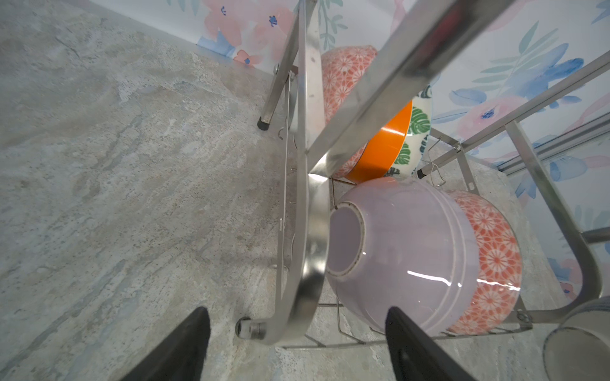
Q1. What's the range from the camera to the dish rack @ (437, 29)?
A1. 4.7 cm.

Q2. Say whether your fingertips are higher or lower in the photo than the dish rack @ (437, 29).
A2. Lower.

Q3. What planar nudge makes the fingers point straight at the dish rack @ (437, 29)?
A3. Right: 3.1 cm, then up: 9.7 cm.

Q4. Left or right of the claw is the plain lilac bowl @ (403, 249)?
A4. Right.

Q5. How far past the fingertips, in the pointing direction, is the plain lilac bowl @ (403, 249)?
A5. 3.6 cm.

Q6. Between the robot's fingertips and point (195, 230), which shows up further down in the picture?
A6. The robot's fingertips.

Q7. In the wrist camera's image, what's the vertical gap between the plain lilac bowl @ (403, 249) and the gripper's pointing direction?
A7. Up: 0.6 cm.

